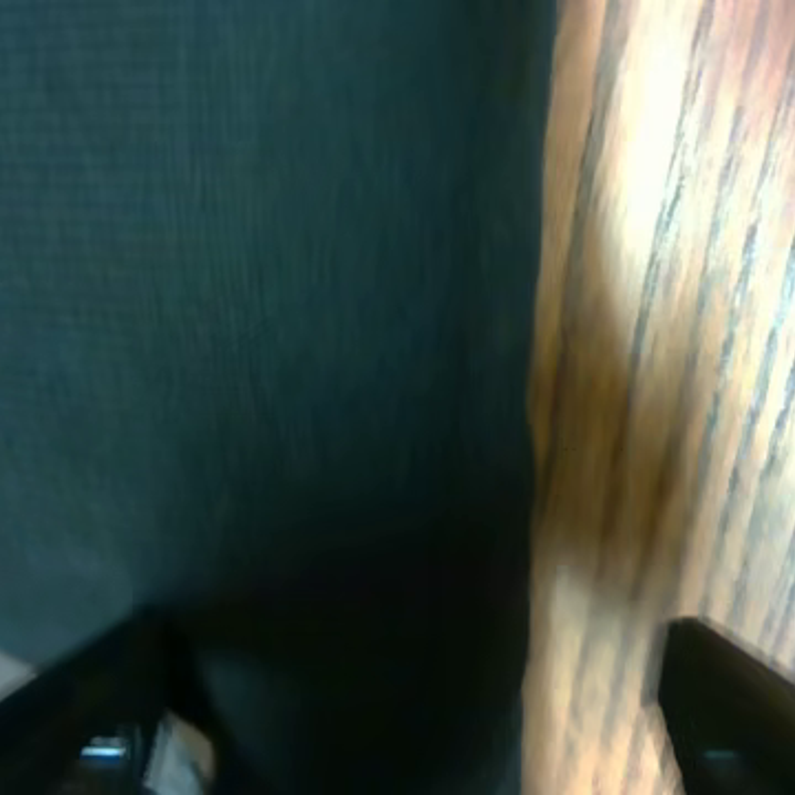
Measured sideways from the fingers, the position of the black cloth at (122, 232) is 4.0 centimeters left.
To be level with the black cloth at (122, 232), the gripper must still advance 2.9 centimeters.
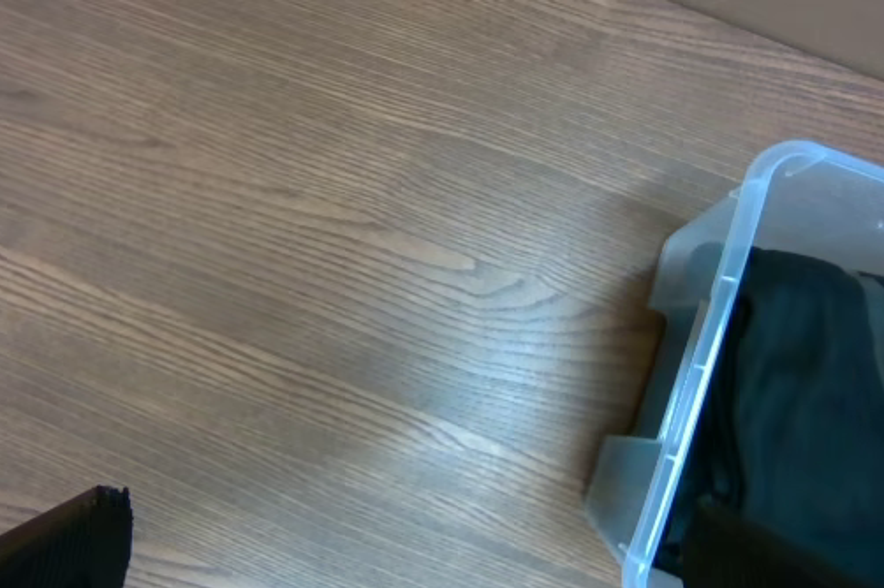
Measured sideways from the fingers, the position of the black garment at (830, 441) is 24.0 centimeters right.
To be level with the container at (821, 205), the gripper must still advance 27.0 centimeters.
